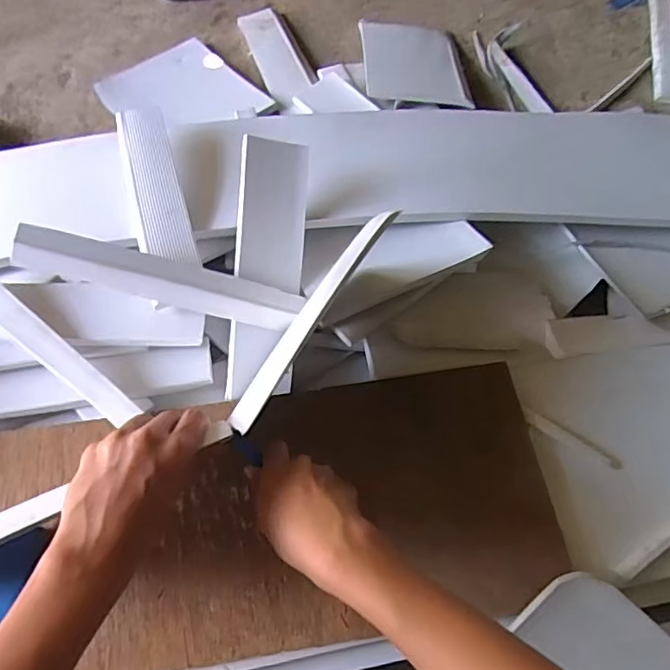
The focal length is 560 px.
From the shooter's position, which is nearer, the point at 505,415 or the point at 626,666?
the point at 626,666

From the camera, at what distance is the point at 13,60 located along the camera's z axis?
0.89m

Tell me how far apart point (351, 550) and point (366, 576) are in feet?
0.06

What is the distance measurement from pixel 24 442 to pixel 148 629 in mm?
212

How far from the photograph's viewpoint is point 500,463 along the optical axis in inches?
20.38

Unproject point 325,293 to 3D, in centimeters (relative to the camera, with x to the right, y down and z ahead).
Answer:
(-0.7, -3.2, 42.8)

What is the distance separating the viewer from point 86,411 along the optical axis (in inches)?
22.09

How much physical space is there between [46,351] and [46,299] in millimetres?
61

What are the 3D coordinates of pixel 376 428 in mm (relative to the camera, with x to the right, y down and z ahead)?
(40, 91, 546)

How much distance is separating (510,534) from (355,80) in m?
0.66

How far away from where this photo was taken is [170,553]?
0.49 m

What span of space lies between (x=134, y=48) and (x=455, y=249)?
2.123 ft

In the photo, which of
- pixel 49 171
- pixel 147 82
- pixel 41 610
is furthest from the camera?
pixel 147 82

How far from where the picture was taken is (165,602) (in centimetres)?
47.8

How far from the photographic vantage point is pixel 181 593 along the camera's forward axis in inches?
18.97

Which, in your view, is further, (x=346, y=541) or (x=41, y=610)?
(x=346, y=541)

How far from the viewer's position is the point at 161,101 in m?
0.81

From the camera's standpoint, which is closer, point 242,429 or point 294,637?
point 242,429

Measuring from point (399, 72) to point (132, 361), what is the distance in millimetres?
587

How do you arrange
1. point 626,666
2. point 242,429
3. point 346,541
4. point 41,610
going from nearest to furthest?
point 41,610, point 346,541, point 242,429, point 626,666

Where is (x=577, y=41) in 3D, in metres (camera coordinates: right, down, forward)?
(0.399, -0.481, 0.912)

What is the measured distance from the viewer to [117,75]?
0.85 meters

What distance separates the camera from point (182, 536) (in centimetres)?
50.2
